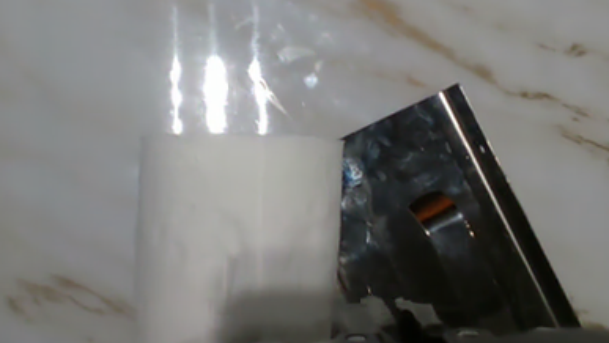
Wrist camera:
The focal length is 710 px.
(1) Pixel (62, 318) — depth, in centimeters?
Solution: 37.2
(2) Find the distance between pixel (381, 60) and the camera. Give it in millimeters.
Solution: 390
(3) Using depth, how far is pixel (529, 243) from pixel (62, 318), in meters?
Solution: 0.251
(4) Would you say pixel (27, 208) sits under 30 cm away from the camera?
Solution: no
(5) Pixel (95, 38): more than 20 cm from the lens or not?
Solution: yes
